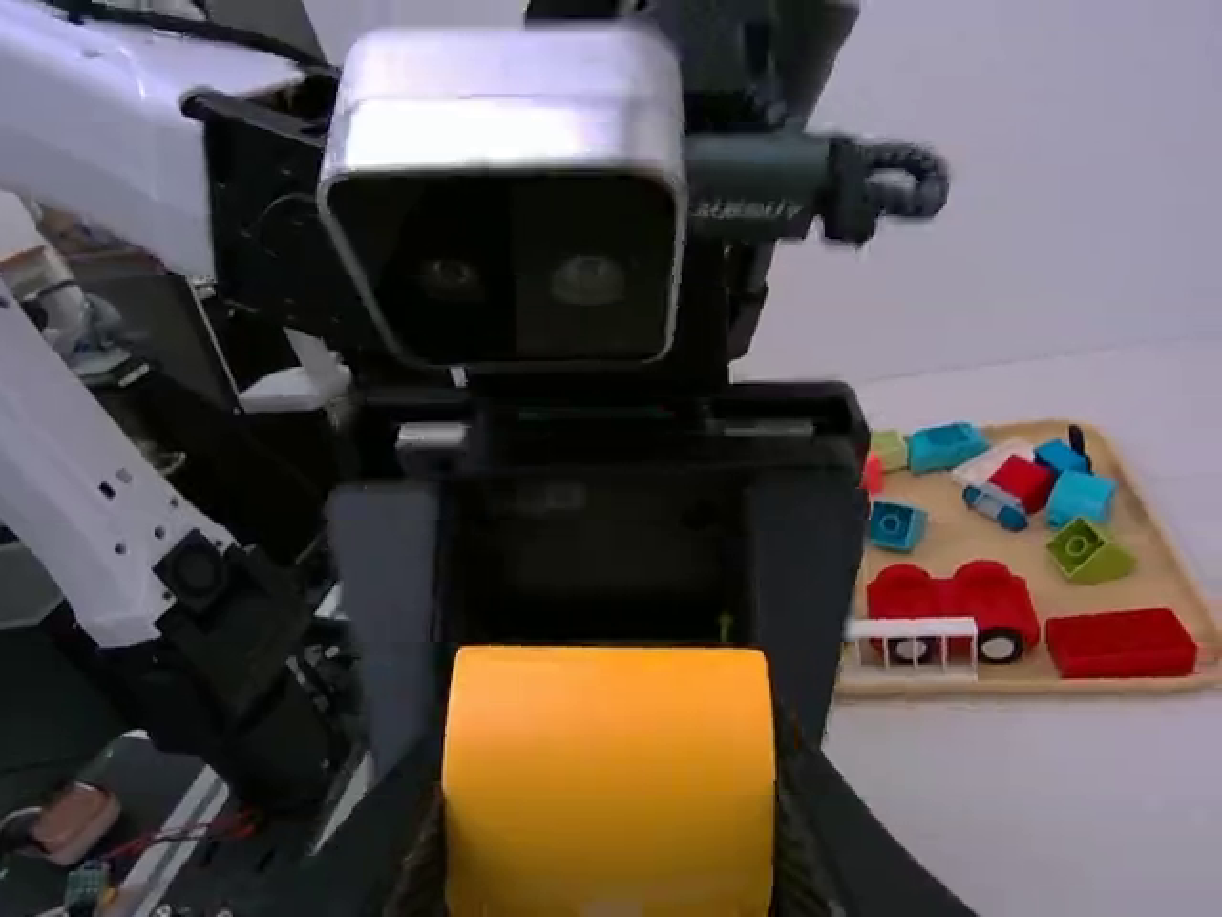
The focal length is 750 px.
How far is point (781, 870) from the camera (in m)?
0.065
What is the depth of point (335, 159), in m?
0.083
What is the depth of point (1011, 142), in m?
0.616
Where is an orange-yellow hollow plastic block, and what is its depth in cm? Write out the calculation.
Position in the image: (611, 784)
Endpoints: (442, 781), (774, 781)
Span in pixels = 774 - 442 = 332 px
Actual span ~ 3.1 cm
Distance = focal length * actual span / span in pixels = 750 * 3.1 / 332 = 7.0 cm
